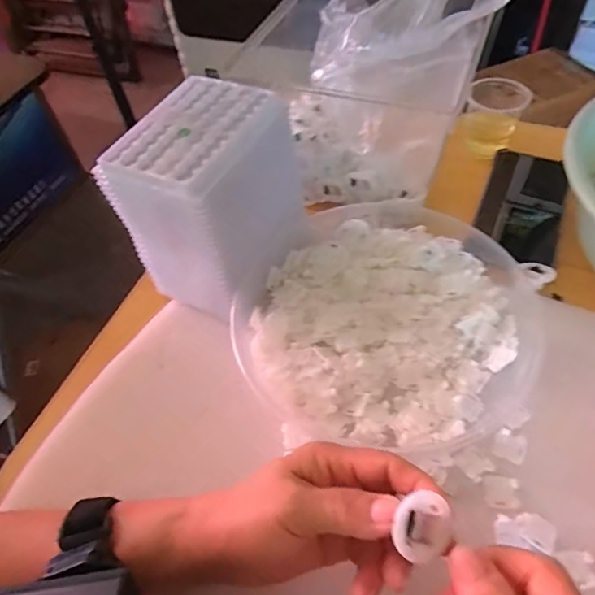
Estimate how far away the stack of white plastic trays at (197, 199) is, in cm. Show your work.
Edges: (273, 92), (146, 273)
Physical span: about 18.5 cm
Span in the image = sqrt((273 - 146)^2 + (273 - 92)^2) = 221 px
Focal length: about 470 px
Distance from the camera = focal length * physical span / span in the image = 470 * 18.5 / 221 = 39.3 cm
